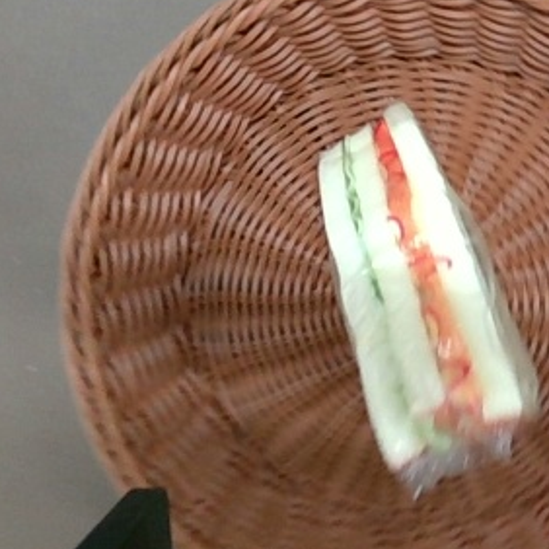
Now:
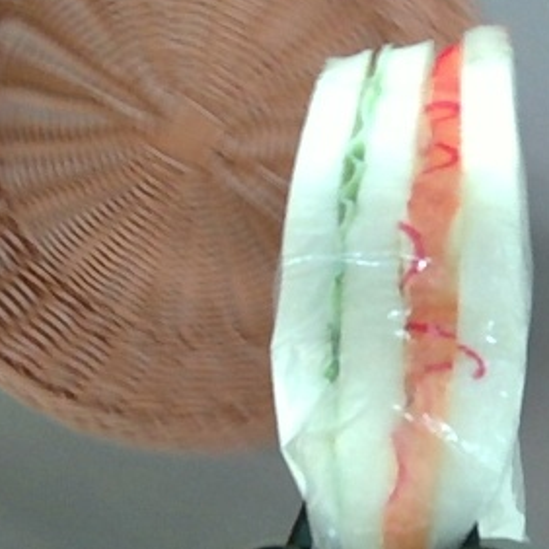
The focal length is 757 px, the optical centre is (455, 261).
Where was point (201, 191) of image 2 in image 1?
hidden
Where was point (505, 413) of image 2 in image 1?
moved
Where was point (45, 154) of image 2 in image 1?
[251, 328]
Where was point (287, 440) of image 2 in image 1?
moved
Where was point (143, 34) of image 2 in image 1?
hidden
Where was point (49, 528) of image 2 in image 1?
out of view
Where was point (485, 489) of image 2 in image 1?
moved
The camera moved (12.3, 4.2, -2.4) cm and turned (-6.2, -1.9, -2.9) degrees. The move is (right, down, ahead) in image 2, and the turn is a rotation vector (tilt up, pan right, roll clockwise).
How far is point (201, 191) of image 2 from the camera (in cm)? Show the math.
Match in image 1: hidden, so can't triangulate
Depth ~ 37.9 cm
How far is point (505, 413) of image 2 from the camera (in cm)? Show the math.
Match in image 1: it moved, so can't triangulate
Depth ~ 13.3 cm
